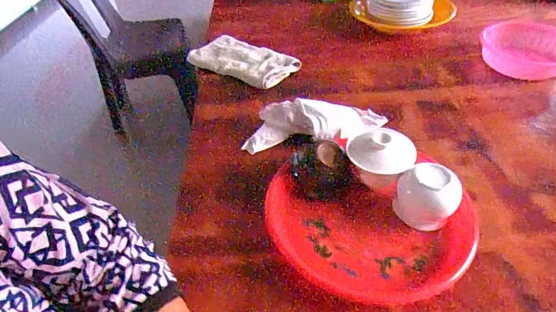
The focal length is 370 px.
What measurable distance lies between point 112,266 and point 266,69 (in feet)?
1.779

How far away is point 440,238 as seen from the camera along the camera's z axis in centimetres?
45.6

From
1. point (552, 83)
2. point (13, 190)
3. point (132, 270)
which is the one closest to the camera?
point (13, 190)

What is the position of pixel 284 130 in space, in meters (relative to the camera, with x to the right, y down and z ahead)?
(0.011, -0.043, 0.622)

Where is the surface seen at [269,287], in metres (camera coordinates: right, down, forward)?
(-0.010, 0.154, 0.436)

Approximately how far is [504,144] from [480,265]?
0.262 meters

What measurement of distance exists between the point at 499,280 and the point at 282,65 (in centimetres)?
53.8

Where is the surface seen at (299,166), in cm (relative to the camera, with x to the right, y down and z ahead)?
(2.9, 1.5, 50.8)

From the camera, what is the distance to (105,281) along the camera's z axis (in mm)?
303

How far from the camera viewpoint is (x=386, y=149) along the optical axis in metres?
0.478

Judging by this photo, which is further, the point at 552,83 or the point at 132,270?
the point at 552,83

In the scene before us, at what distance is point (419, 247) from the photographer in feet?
1.489

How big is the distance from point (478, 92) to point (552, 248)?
1.141 feet

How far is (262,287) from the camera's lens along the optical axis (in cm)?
43.9

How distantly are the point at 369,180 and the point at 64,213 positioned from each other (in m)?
0.346

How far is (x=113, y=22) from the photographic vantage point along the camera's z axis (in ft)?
4.465

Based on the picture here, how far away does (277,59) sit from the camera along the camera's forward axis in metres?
0.794

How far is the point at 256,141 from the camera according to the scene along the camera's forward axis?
61.0 centimetres

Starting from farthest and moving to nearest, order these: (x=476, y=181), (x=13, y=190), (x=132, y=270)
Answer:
(x=476, y=181), (x=132, y=270), (x=13, y=190)

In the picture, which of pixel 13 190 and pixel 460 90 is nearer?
pixel 13 190

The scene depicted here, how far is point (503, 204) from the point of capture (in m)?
0.503

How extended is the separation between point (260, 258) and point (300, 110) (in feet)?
0.810

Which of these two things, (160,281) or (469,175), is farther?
(469,175)
